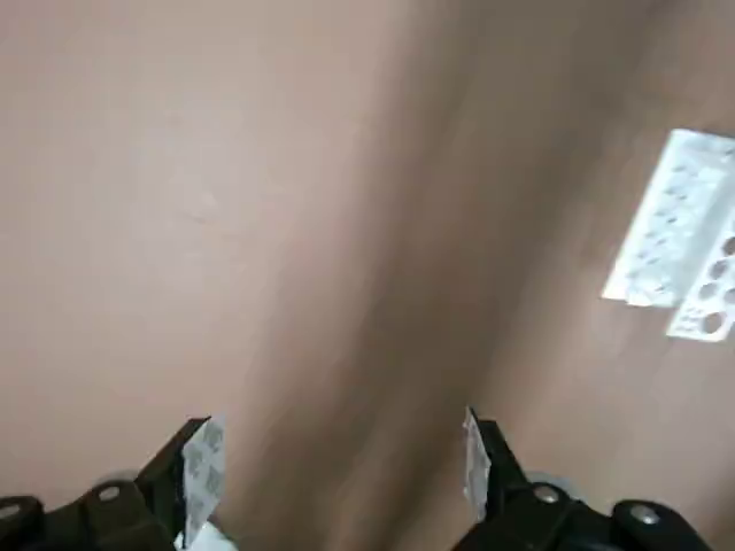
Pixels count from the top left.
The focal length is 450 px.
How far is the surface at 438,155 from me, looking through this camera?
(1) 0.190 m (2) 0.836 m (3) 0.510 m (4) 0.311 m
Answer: 3
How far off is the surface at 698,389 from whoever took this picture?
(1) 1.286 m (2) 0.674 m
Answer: 2
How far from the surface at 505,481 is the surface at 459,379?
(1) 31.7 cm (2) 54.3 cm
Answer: 2
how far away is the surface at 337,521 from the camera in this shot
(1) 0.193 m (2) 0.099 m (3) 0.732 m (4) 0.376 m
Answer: 3
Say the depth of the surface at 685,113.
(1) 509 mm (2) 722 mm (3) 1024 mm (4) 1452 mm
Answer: 1
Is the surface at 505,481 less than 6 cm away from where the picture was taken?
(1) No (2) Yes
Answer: 1
